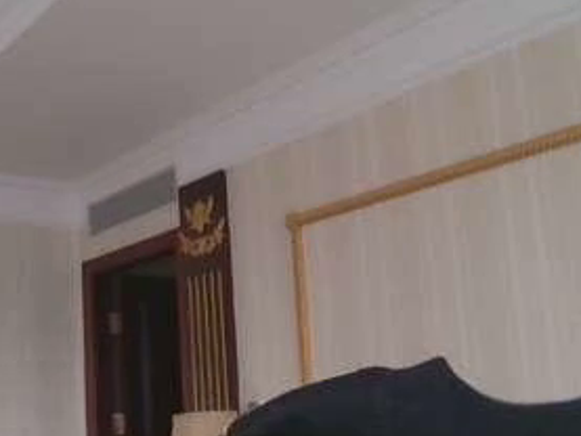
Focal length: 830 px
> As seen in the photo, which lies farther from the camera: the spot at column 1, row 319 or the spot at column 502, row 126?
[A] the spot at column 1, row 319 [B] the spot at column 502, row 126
A
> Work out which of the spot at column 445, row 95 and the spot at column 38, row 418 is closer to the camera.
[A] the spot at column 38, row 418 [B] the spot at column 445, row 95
B
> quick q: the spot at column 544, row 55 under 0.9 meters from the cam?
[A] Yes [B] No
B
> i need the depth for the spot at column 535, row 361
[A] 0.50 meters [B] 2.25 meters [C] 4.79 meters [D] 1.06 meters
B
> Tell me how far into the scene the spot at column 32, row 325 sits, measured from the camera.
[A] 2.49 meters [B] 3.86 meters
B
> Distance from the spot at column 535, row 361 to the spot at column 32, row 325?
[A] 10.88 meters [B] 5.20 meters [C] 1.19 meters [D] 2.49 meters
D
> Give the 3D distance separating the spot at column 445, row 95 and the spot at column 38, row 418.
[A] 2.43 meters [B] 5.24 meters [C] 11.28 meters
A
